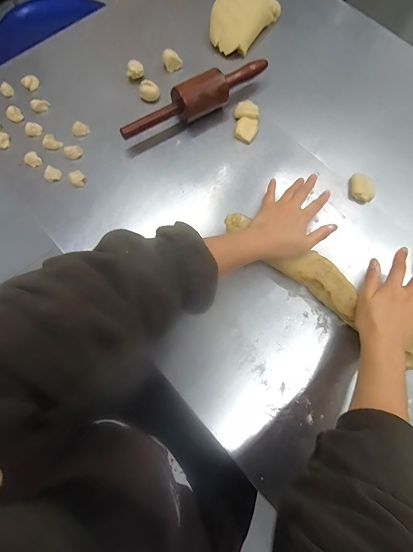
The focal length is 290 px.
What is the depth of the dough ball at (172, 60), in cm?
57.4
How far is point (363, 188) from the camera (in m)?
0.490
